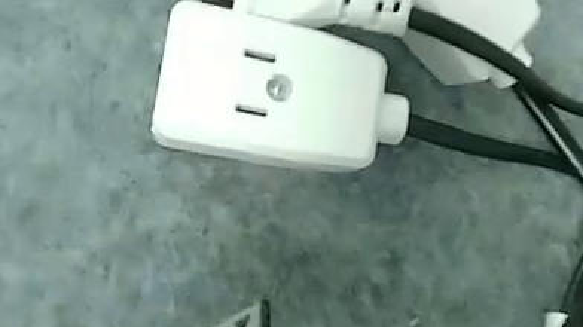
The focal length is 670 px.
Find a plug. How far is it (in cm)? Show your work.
Position in the image: (258, 89)
Edge pixels: (161, 71), (407, 112)
Span in the image = √((407 - 161)² + (112 - 71)²) = 249 px
Physical span ≈ 5.6 cm
Distance from the camera = focal length · physical span / span in the image = 670 · 5.6 / 249 = 15.1 cm
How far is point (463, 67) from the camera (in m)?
0.167
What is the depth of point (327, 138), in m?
0.148
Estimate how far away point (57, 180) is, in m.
0.150
